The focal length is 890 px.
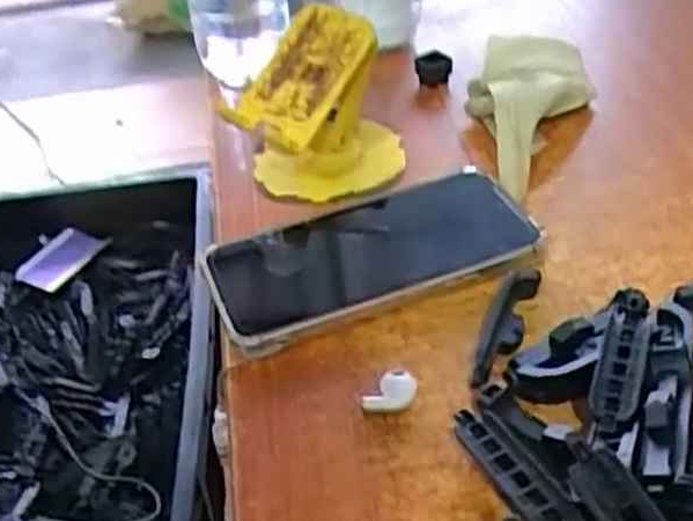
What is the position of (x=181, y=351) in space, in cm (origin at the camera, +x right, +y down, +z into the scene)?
(-16.7, 9.1, 89.8)

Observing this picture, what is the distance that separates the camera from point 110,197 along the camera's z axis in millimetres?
1068

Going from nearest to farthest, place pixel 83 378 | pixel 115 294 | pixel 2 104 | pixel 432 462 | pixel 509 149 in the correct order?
pixel 432 462 → pixel 509 149 → pixel 83 378 → pixel 115 294 → pixel 2 104

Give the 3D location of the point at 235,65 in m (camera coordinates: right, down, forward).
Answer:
(-0.081, -0.142, 0.645)

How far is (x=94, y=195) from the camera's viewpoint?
1.07 metres

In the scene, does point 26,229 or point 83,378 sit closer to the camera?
point 83,378

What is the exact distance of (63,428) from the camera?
84.8 cm

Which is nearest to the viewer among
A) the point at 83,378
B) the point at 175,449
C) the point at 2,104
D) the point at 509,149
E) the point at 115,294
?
the point at 509,149

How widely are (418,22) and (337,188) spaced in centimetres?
19.1

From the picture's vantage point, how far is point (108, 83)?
2.05 metres

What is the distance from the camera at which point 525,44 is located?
0.58 metres

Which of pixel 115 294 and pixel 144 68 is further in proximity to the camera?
pixel 144 68

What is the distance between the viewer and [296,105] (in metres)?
0.50

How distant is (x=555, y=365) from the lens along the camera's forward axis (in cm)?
38.6

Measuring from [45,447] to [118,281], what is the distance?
23.3 centimetres

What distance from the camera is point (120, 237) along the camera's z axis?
1075 millimetres

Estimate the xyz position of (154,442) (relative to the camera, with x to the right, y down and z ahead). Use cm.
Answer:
(-17.2, 16.3, 80.1)

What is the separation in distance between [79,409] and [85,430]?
1.31 inches

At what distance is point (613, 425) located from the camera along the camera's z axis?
35.4 centimetres

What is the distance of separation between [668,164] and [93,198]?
2.463ft

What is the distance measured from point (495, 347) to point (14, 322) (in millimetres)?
721

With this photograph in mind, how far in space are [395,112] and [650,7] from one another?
25.9 cm

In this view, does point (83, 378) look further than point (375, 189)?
Yes
